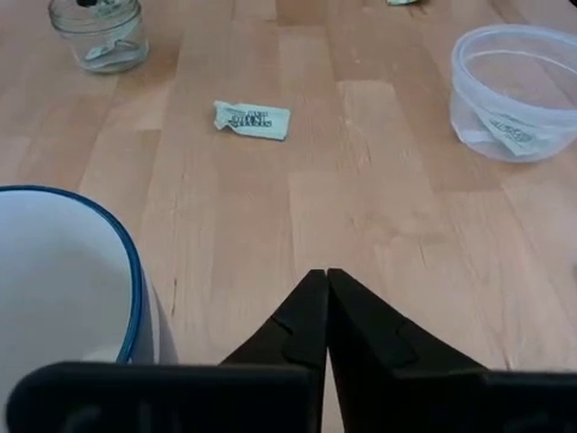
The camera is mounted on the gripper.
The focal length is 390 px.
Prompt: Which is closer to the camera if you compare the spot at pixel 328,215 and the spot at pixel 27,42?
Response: the spot at pixel 328,215

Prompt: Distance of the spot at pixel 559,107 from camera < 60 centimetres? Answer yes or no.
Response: yes

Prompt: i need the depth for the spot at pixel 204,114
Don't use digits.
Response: thirty centimetres

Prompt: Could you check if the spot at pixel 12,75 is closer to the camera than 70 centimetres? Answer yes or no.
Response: yes

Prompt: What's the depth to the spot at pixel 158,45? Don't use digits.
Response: thirty-seven centimetres

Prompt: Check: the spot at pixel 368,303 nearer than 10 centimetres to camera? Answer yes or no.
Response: yes

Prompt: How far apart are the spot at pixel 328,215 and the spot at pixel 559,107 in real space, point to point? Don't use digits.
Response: twenty-one centimetres

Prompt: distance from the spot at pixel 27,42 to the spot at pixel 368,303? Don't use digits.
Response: forty-four centimetres

